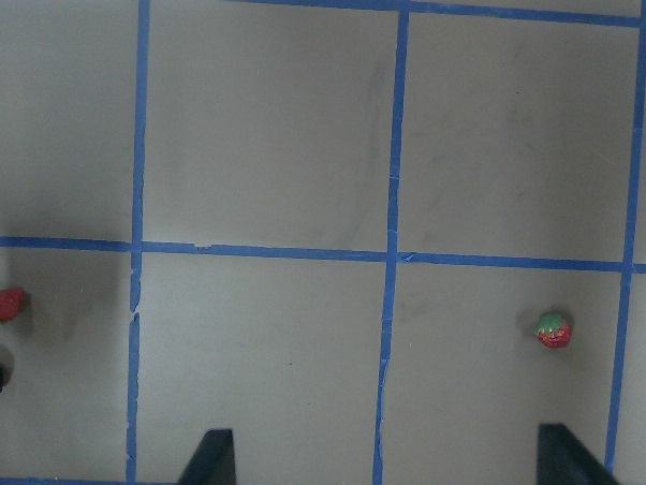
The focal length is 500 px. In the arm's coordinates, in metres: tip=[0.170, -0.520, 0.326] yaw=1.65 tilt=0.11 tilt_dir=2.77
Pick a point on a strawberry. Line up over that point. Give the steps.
Strawberry: pixel (13, 297)
Where the gripper would land: (345, 318)
Error right in the picture ≈ -0.305 m
Error up in the picture ≈ 0.030 m
Picture right, in the arm's axes = (cos(yaw), sin(yaw)) = (cos(1.65), sin(1.65)) = (-0.079, 0.997)
Picture up, in the arm's axes = (-sin(yaw), cos(yaw)) = (-0.997, -0.079)
Move = error right × picture right + error up × picture up = -0.305 × (-0.079, 0.997) + 0.030 × (-0.997, -0.079) = (-0.006, -0.306) m
Goal = tip + move = (0.170, -0.520) + (-0.006, -0.306) = (0.164, -0.826) m
Length of the move = √((-0.006)² + (-0.306)²) = 0.306 m
Already lined up (within 0.02 m)? 0.306 ≥ 0.02, so no
